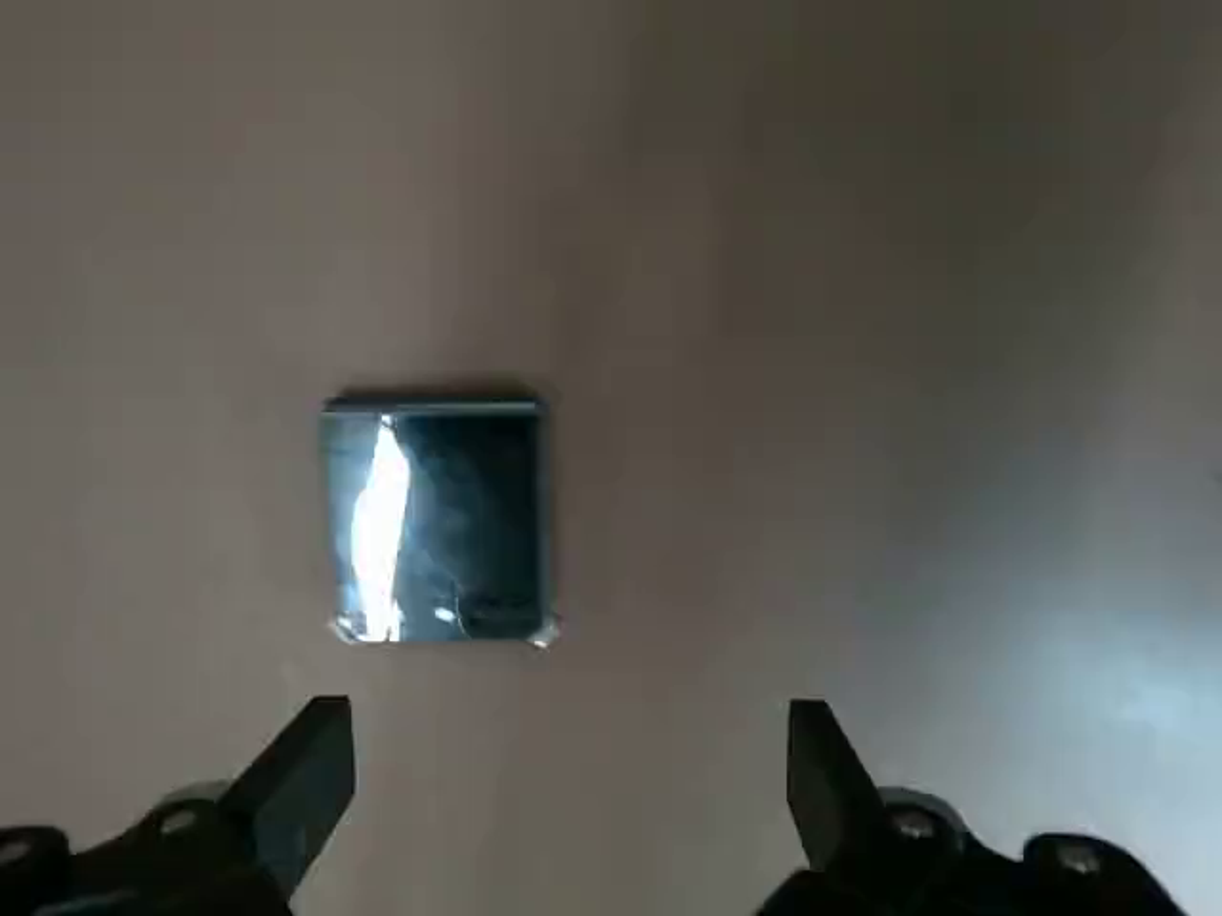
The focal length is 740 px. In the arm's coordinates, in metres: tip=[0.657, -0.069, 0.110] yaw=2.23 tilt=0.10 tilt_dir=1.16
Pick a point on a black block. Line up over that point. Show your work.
Black block: pixel (436, 521)
Going straight down, the gripper lands at: (581, 547)
Gap right in the image ≈ -0.049 m
Gap up in the image ≈ 0.012 m
Image right, in the arm's axes = (cos(yaw), sin(yaw)) = (cos(2.23), sin(2.23)) = (-0.612, 0.790)
Image up, in the arm's axes = (-sin(yaw), cos(yaw)) = (-0.790, -0.612)
Move = gap right * image right + gap up * image up = -0.049 * (-0.612, 0.790) + 0.012 * (-0.790, -0.612) = (0.021, -0.046) m
Target = tip + move = (0.657, -0.069) + (0.021, -0.046) = (0.678, -0.115) m
Length of the move = sqrt(0.021^2 + (-0.046)^2) = 0.051 m
Lined up before the move (within 0.02 m)? 0.051 >= 0.02, so no
